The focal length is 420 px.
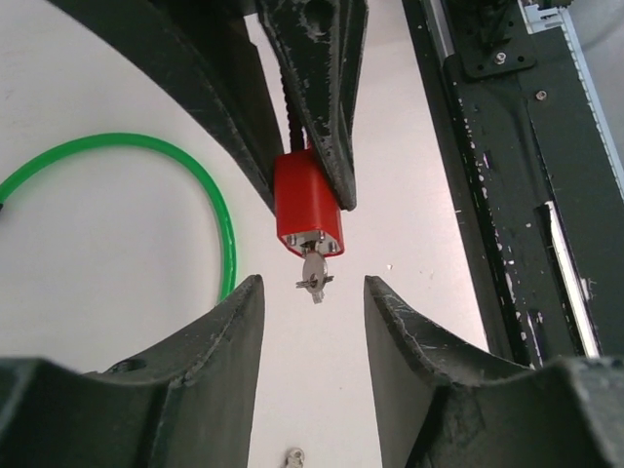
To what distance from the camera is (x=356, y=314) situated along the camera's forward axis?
1.256ft

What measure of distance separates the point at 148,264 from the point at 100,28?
0.339 metres

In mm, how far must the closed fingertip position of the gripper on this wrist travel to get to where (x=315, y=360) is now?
249

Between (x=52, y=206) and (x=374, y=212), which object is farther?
(x=52, y=206)

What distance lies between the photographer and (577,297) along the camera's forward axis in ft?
1.188

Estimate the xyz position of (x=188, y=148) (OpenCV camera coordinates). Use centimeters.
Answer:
(-12.6, -8.7, 43.1)

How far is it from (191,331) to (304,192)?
63 mm

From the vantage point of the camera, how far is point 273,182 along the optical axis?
0.149 metres

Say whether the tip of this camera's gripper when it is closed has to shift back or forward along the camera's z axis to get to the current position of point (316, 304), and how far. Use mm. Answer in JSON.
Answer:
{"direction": "forward", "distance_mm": 239}

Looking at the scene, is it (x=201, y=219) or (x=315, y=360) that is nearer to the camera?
(x=315, y=360)

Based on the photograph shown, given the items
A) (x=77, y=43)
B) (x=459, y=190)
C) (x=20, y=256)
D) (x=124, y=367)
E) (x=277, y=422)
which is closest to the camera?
(x=124, y=367)

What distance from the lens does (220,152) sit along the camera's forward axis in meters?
0.427

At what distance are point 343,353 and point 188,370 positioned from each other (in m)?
0.323

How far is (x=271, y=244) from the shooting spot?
0.403 meters

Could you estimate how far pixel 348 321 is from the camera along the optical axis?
1.254 ft

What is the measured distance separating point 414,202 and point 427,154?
0.050 m

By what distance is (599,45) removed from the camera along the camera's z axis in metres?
0.406

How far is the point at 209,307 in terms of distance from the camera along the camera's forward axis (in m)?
0.398

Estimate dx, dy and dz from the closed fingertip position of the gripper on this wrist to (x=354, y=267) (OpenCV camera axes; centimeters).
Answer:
(3.9, 1.3, 24.2)

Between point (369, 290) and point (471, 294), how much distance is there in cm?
28.1

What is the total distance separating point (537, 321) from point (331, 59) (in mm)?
341

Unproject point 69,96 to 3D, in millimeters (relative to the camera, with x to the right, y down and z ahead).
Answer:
(-264, -150, 458)

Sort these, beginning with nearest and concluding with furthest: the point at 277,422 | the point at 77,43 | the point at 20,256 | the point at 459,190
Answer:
the point at 277,422 → the point at 459,190 → the point at 20,256 → the point at 77,43

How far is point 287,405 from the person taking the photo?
37.4cm

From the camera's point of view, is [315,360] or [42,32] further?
[42,32]

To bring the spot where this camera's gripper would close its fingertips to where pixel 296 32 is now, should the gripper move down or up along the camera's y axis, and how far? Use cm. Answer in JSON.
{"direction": "up", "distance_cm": 6.8}

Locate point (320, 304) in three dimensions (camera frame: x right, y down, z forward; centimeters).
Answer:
(0.8, 6.5, 38.7)
